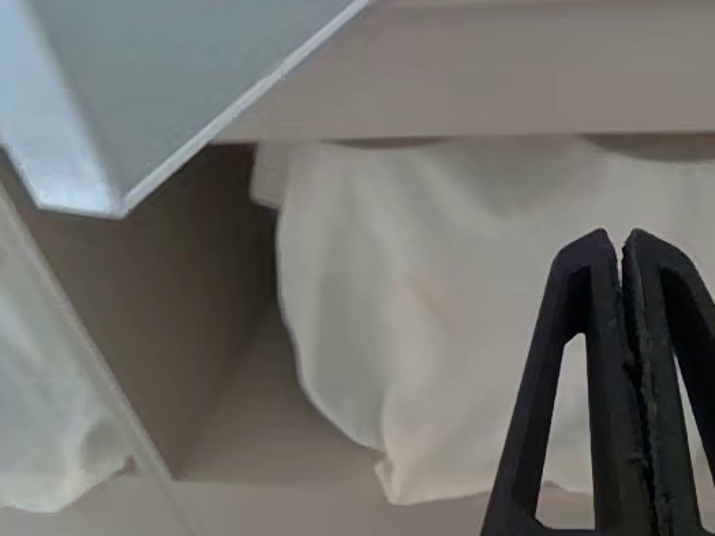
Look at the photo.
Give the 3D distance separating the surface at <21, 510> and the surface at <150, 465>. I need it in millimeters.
197

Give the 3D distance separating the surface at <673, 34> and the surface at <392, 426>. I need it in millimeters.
485

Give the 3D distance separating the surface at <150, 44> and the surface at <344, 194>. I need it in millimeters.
427

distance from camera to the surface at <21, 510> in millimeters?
1020

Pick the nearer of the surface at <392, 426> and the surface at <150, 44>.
surface at <150, 44>

